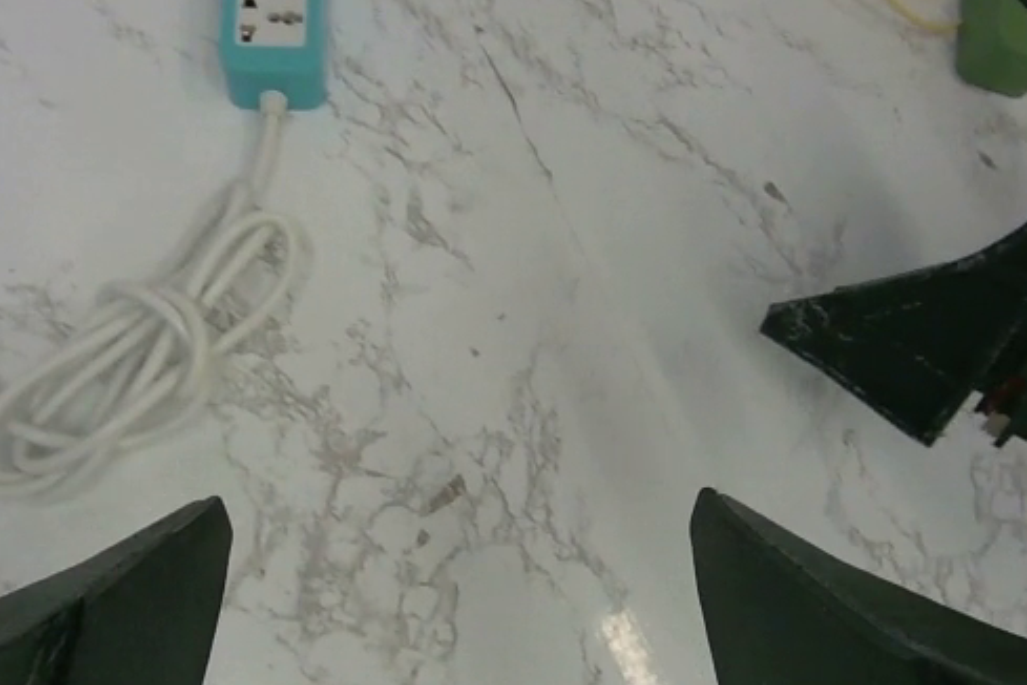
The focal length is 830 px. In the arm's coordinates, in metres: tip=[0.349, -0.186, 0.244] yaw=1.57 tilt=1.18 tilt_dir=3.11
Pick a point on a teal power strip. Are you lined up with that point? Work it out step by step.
Teal power strip: pixel (274, 3)
Going straight down, the gripper lands at: (427, 610)
Error right in the picture ≈ -0.078 m
Error up in the picture ≈ 0.287 m
Picture right, in the arm's axes = (cos(yaw), sin(yaw)) = (cos(1.57), sin(1.57)) = (0.001, 1.000)
Picture up, in the arm's axes = (-sin(yaw), cos(yaw)) = (-1.000, 0.001)
Move = error right · picture right + error up · picture up = -0.078 · (0.001, 1.000) + 0.287 · (-1.000, 0.001) = (-0.287, -0.078) m
New position = tip + move = (0.349, -0.186) + (-0.287, -0.078) = (0.062, -0.264) m
Distance to move = √((-0.287)² + (-0.078)²) = 0.297 m
Lined up (within 0.02 m)? 0.297 ≥ 0.02, so no
